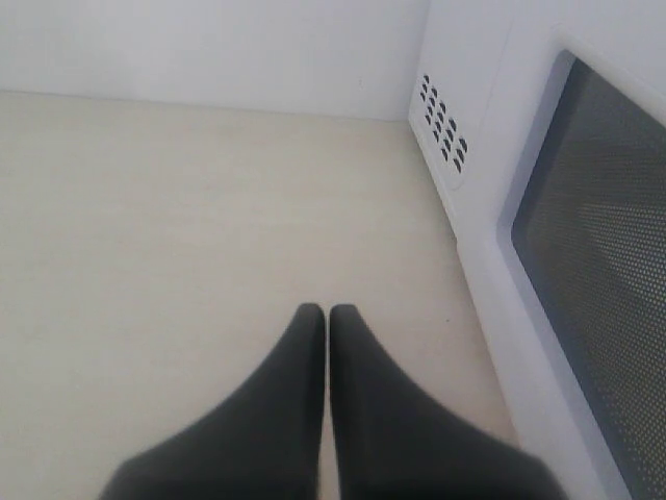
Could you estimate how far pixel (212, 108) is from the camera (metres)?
about 0.675 meters
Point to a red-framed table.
This photo doesn't show any red-framed table.
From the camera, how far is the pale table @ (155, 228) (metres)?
about 0.448 meters
